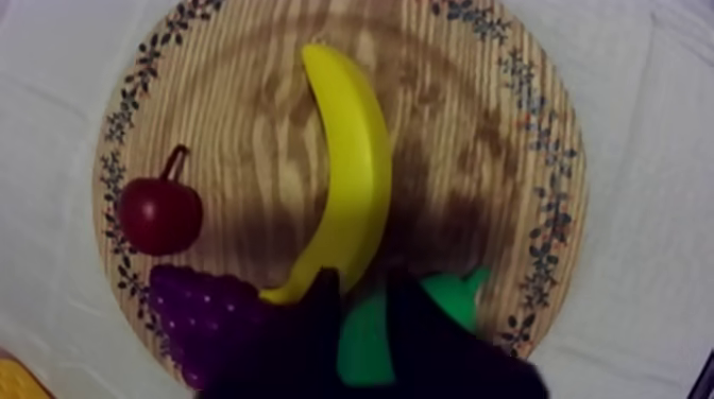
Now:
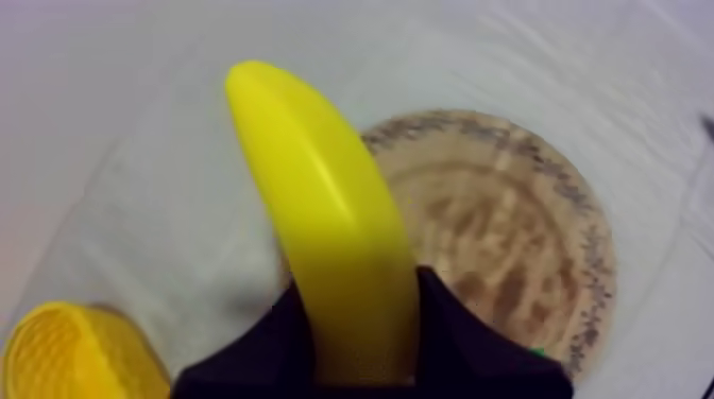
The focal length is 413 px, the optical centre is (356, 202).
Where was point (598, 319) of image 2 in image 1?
[566, 195]
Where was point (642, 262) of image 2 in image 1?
[610, 93]
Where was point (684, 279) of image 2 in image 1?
[680, 107]
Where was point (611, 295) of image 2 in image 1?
[575, 152]
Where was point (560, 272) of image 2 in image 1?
[481, 135]
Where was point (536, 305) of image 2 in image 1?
[457, 195]
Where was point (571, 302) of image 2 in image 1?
[513, 178]
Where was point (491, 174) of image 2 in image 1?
[330, 24]
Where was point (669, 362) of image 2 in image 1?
[690, 233]
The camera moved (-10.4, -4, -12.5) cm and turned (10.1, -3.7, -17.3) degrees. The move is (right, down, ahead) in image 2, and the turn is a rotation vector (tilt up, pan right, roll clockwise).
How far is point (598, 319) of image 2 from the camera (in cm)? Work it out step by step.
In image 1: (566, 195)
Lens distortion: too large to triangulate
Depth by eye ≈ 33.6 cm
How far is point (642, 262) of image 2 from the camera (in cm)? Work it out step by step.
In image 1: (610, 93)
Lens distortion: too large to triangulate
Depth by eye ≈ 34.5 cm
